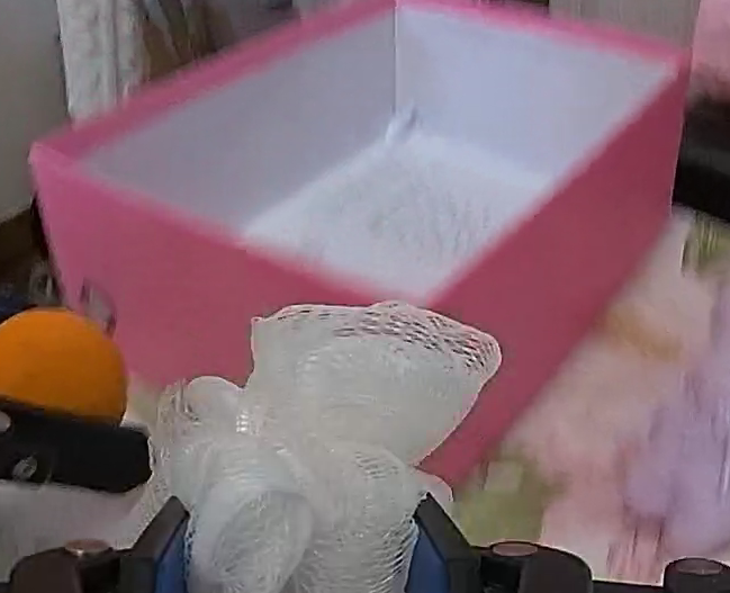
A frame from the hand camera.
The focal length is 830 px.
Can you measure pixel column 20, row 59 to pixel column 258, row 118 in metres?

1.312 metres

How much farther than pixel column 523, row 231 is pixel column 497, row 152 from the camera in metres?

0.250 metres

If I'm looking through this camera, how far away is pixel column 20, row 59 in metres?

1.545 metres

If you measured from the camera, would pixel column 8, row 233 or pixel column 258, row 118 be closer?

pixel column 258, row 118

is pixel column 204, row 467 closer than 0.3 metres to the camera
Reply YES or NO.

YES

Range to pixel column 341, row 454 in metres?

0.139 metres

